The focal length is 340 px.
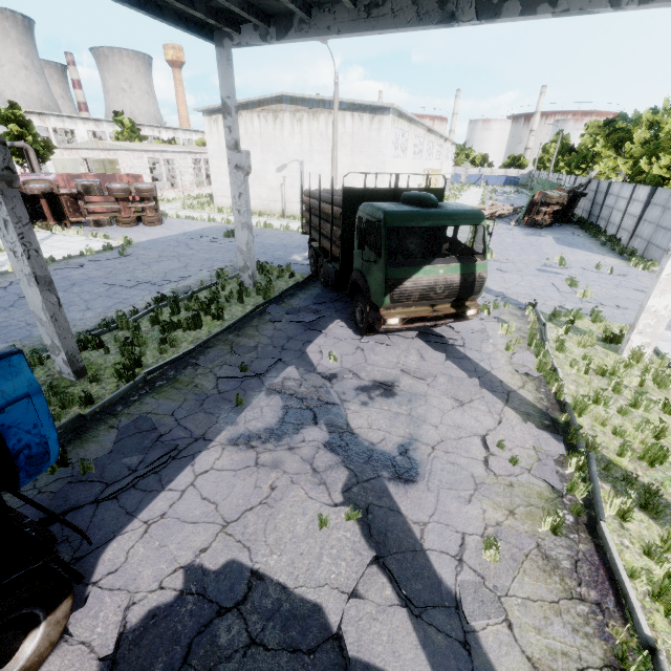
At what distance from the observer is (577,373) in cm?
861

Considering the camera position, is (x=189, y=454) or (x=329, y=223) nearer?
(x=189, y=454)

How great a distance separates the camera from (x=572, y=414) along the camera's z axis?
22.9ft

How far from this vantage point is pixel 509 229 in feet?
90.7

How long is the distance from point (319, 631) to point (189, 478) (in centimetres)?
298

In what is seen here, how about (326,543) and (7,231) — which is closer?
(326,543)

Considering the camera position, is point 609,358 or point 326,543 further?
point 609,358

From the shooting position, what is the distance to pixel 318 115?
2522cm

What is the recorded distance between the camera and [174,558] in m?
4.41

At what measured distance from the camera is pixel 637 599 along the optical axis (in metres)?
4.14

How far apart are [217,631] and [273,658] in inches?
27.3

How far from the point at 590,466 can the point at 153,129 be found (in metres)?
90.0

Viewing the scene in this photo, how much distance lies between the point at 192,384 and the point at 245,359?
148cm

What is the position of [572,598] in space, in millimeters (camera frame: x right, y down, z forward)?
(2922, 3232, 4129)

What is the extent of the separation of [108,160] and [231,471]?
42061mm

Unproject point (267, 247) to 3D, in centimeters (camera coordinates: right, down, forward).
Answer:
(-395, -511, 1958)

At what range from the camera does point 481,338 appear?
10.1 meters

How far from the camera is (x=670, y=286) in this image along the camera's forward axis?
840 cm

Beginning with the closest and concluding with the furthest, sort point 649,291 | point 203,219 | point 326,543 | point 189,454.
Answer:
point 326,543
point 189,454
point 649,291
point 203,219

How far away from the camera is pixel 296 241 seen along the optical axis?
69.8 ft

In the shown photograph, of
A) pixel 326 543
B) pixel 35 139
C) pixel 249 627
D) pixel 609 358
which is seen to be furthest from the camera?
pixel 35 139

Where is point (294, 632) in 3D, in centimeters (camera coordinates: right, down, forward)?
(-46, 332, 374)

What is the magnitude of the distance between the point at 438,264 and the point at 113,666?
844 centimetres
